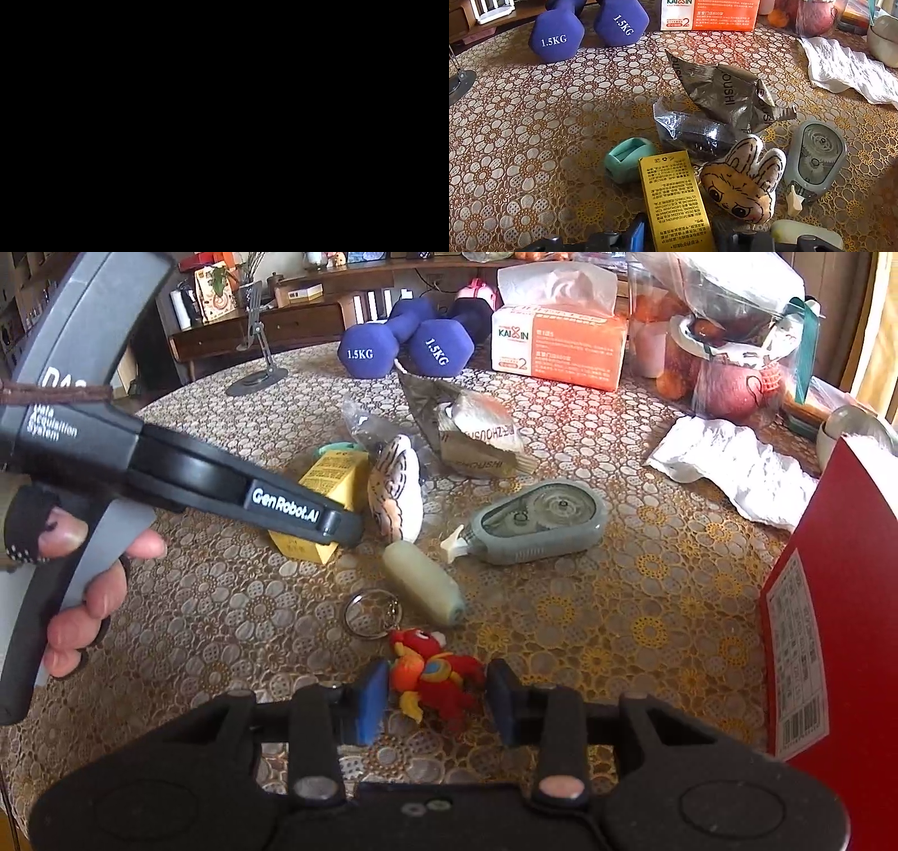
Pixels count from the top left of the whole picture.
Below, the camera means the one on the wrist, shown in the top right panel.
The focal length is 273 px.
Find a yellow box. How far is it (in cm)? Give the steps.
Location: (677, 203)
Edge pixels: (648, 219), (704, 207)
Size in pixels = √((704 - 648)² + (219 - 207)²) = 57 px
Actual size ≈ 2.9 cm
Depth = focal length · actual size / size in pixels = 273 · 2.9 / 57 = 13.9 cm
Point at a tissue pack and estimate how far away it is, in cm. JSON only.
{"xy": [708, 4], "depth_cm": 30.4}
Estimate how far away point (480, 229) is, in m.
0.157
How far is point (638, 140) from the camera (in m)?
0.189
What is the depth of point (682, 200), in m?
0.139
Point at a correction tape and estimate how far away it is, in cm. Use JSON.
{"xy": [817, 160], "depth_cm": 19.2}
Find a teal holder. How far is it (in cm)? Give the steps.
Location: (628, 160)
Edge pixels: (611, 178), (649, 140)
Size in pixels = √((649 - 611)² + (178 - 140)²) = 54 px
Actual size ≈ 3.6 cm
Depth = focal length · actual size / size in pixels = 273 · 3.6 / 54 = 18.2 cm
